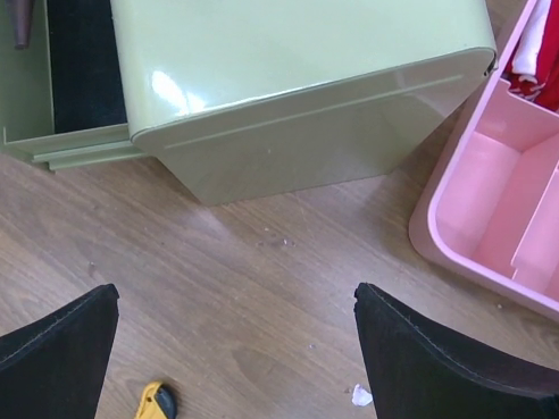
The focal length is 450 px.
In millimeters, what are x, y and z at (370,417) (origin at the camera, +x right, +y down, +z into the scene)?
(69, 157, 332)

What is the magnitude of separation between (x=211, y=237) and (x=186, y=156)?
145mm

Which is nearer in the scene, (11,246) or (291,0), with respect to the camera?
(291,0)

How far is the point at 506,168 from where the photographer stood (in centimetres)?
35.6

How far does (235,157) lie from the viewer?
234mm

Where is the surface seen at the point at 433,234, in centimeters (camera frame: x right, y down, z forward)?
(9.1, 1.5, 26.9)

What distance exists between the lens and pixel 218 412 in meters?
0.333

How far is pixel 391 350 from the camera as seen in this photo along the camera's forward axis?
11.1 cm

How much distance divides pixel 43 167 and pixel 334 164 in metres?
0.180

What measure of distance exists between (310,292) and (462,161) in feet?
0.513

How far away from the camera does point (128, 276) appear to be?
0.349m

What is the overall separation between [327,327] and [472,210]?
14.3 centimetres

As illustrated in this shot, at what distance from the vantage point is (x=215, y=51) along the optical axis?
177mm

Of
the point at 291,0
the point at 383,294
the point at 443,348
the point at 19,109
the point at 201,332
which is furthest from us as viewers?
the point at 201,332

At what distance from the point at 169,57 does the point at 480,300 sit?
11.35 inches

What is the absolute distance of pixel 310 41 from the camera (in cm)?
17.2

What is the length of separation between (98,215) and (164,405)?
160mm

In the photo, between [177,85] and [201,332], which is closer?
[177,85]

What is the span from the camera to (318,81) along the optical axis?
170mm

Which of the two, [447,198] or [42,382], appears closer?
[42,382]

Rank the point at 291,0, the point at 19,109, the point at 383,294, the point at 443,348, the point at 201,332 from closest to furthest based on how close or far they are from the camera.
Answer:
the point at 443,348 < the point at 383,294 < the point at 291,0 < the point at 19,109 < the point at 201,332

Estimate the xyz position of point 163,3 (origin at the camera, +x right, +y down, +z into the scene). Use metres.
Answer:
(-0.047, -0.083, 0.182)

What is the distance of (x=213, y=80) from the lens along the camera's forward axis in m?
0.176
